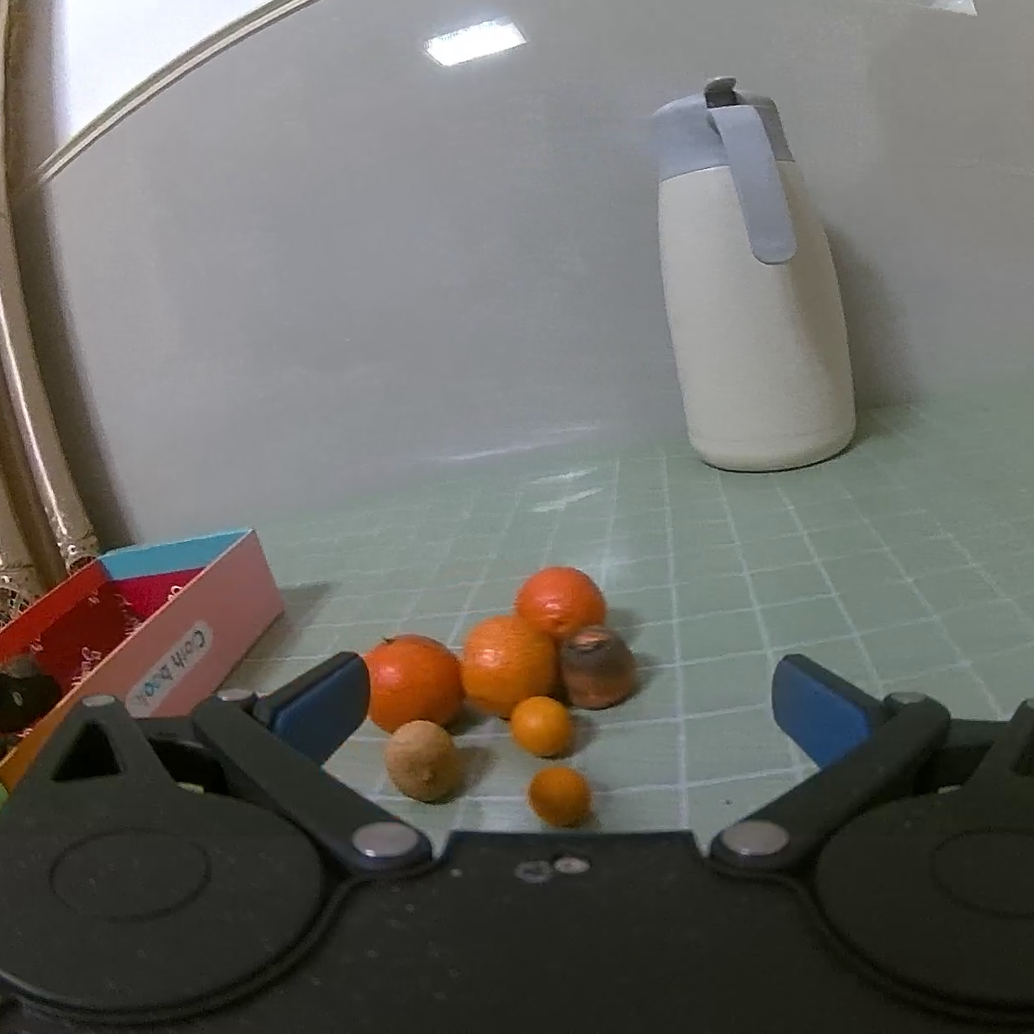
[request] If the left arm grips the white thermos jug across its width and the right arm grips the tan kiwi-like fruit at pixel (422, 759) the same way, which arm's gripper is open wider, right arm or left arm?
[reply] Left arm.
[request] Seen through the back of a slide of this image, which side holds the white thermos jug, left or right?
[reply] Left.
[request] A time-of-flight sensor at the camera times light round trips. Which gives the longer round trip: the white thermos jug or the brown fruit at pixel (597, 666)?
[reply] The white thermos jug.
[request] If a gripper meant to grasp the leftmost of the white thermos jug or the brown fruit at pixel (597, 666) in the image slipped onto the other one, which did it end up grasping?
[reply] The white thermos jug.
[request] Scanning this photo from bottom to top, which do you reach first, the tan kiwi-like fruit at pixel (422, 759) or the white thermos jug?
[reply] The tan kiwi-like fruit.
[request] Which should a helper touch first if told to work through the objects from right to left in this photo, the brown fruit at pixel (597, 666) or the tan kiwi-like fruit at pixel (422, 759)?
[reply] The brown fruit.
